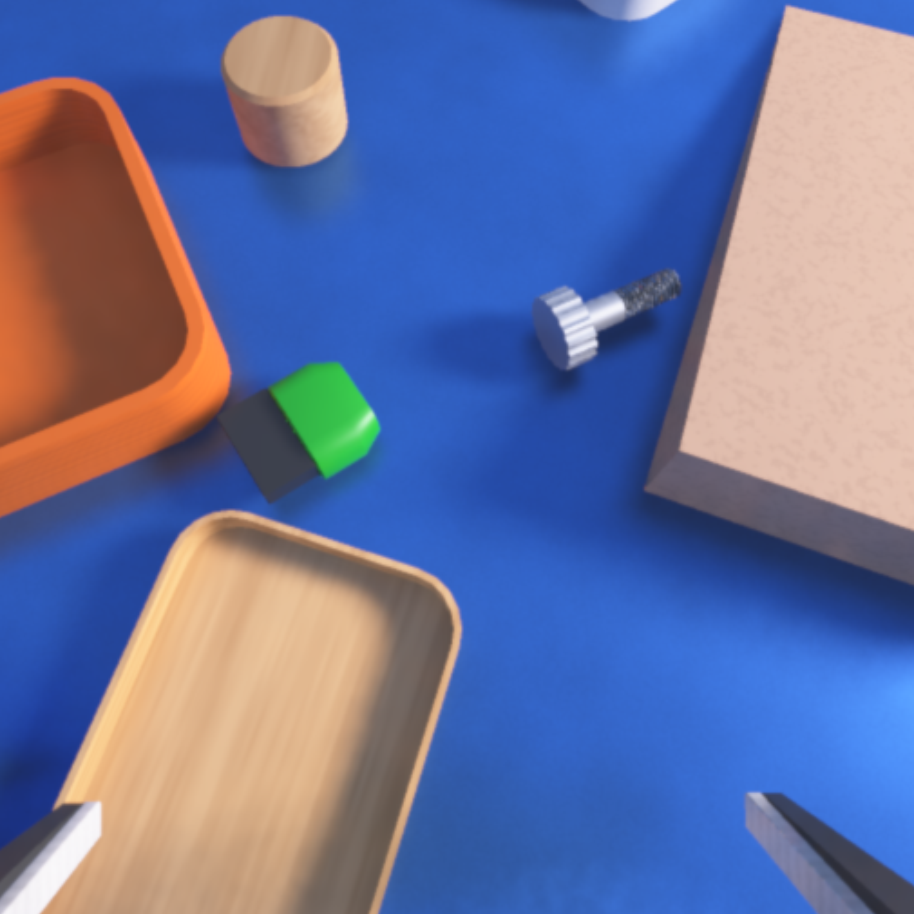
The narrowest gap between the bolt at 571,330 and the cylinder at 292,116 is 0.08 metres.
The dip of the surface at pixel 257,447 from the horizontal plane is 0°.
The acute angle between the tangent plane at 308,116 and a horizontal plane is 90°.
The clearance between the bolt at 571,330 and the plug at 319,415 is 0.05 metres.
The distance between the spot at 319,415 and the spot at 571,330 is 0.06 metres.
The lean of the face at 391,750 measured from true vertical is 90°.
